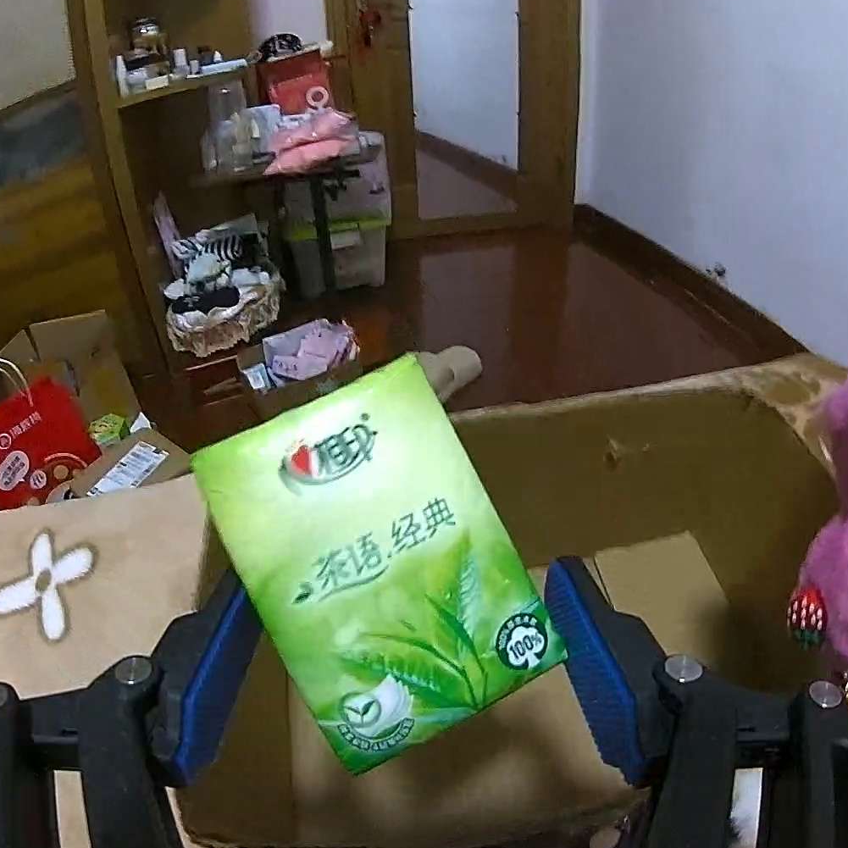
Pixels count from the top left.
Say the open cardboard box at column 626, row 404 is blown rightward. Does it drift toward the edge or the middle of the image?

the edge

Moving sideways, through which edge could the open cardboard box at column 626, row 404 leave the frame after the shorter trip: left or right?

right

